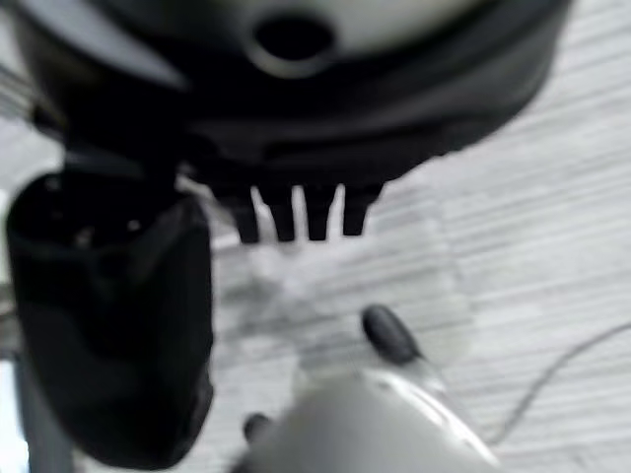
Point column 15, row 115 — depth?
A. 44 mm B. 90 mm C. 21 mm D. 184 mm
D.
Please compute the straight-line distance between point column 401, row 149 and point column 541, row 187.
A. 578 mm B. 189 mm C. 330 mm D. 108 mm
A.
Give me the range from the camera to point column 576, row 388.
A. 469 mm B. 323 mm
A.
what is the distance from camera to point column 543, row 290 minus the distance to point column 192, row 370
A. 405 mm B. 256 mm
A.
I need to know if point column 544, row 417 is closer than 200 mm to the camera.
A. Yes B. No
B.
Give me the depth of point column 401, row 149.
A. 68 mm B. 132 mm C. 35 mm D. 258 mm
A.
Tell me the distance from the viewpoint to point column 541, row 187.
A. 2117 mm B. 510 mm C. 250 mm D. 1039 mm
B.
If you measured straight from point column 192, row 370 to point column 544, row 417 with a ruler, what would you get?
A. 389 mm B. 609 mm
B.
